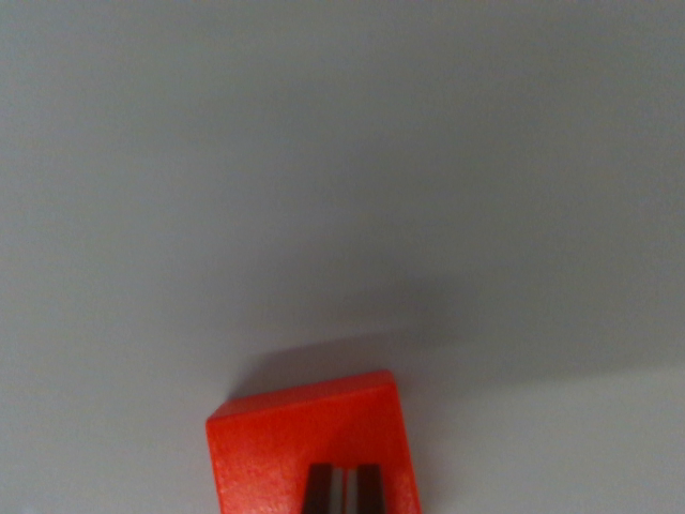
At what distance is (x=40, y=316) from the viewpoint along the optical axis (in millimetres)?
166

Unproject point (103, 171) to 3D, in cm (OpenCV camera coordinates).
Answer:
(-6.1, -2.3, 16.6)

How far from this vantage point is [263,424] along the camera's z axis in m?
0.15

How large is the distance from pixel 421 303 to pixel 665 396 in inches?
2.59

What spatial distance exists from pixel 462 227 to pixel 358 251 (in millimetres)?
27

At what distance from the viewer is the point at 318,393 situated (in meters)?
0.15

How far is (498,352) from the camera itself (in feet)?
0.55

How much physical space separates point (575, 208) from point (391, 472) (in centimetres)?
8.0

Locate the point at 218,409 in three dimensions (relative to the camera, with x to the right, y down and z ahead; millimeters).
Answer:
(-31, 35, 159)

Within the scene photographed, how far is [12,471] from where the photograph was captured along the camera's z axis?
0.17 meters

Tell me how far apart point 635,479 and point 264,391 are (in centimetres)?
9.6

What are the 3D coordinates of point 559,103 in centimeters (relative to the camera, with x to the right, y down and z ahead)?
(5.3, -4.0, 16.6)

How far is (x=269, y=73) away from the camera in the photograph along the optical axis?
165 millimetres

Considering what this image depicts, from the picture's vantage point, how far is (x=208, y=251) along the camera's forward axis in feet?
0.55

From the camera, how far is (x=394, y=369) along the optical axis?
0.547 ft

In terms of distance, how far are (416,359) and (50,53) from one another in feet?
0.39

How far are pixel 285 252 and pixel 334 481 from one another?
0.189 feet

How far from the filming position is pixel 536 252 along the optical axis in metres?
0.17
